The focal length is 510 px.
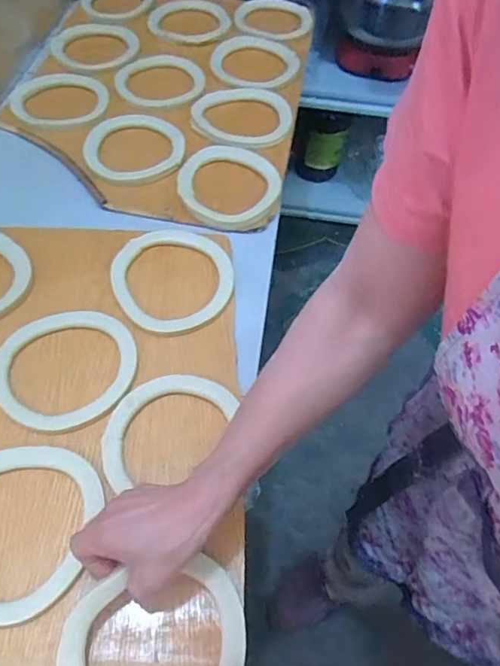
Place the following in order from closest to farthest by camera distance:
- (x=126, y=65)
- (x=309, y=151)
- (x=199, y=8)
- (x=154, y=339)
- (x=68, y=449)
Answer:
(x=68, y=449) < (x=154, y=339) < (x=126, y=65) < (x=199, y=8) < (x=309, y=151)

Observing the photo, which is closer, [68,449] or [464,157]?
[464,157]

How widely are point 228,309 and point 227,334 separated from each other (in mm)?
37

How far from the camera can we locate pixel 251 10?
1.175m

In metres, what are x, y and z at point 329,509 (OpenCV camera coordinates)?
(0.187, 0.424, 1.246)

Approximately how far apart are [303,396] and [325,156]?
1653 mm

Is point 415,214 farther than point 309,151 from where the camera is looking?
No

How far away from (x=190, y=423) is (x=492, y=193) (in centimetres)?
40.8

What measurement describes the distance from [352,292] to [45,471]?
1.217ft

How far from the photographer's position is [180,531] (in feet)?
1.314

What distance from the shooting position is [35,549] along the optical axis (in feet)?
1.594

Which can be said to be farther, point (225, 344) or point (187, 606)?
point (225, 344)

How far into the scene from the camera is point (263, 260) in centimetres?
74.3

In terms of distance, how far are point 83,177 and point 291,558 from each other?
0.954m

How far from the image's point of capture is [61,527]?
1.637 feet

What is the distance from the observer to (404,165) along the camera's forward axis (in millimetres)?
288

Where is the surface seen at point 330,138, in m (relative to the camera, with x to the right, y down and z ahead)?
(0.284, -0.697, 1.839)

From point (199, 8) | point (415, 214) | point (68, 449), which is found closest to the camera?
point (415, 214)

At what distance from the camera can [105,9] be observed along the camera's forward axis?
3.712 ft

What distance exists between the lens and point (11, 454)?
20.59 inches

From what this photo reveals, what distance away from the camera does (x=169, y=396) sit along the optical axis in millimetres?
582

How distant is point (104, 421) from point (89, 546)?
16.8cm

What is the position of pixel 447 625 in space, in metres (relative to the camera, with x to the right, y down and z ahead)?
(0.262, 0.391, 0.706)
